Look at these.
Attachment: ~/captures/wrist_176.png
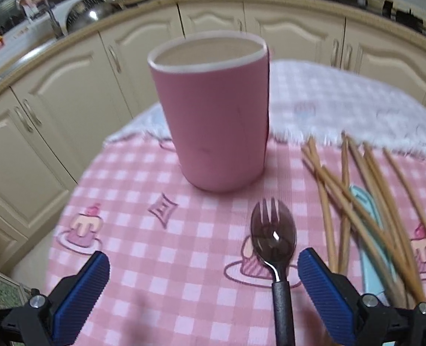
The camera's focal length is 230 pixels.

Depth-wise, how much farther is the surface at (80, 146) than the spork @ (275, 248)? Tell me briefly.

Estimated 805 millimetres.

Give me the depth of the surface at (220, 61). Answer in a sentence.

That's 168 millimetres.

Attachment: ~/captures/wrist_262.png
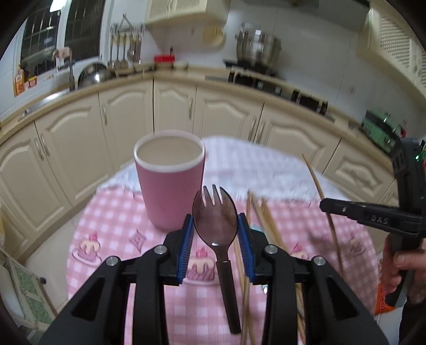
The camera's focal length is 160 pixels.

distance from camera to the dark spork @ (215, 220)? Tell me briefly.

Looks like 115 millimetres.

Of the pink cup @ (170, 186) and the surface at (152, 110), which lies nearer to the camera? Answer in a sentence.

The pink cup @ (170, 186) is closest.

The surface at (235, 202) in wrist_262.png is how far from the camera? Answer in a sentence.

It's 268 millimetres away.

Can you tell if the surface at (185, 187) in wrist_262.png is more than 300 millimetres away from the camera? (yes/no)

no

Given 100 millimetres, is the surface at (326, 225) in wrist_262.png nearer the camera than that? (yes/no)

no

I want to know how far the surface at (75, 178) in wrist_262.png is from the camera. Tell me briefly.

771 millimetres from the camera.

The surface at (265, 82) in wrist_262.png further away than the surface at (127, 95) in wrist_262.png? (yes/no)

no

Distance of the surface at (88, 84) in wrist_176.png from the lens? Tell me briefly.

835 millimetres, roughly.

